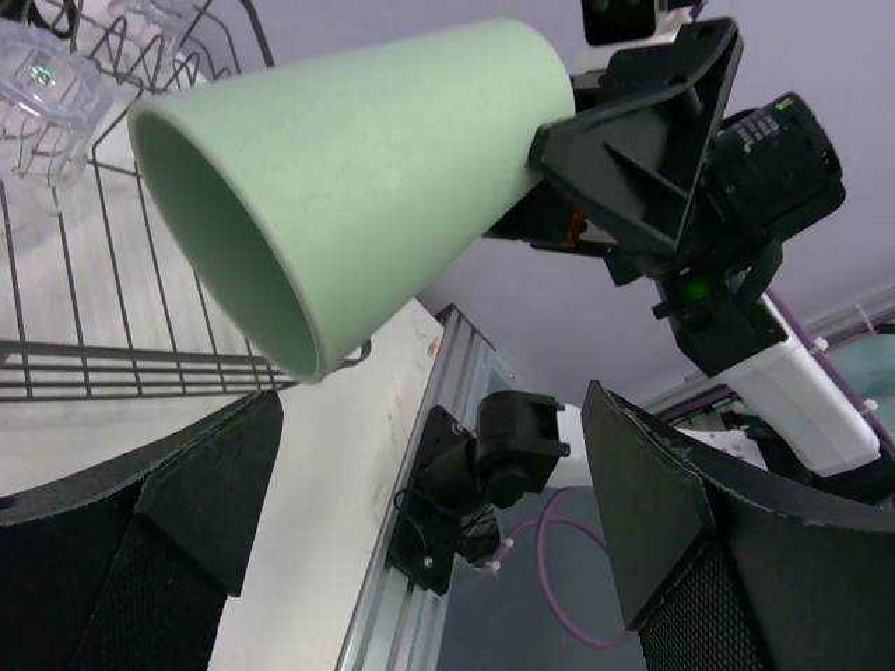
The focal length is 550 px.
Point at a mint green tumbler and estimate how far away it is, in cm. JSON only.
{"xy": [322, 185], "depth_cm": 12.6}
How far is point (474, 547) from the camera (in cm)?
55.4
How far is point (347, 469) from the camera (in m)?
0.489
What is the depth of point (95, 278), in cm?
38.5
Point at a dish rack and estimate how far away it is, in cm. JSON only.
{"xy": [109, 318], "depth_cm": 37.9}
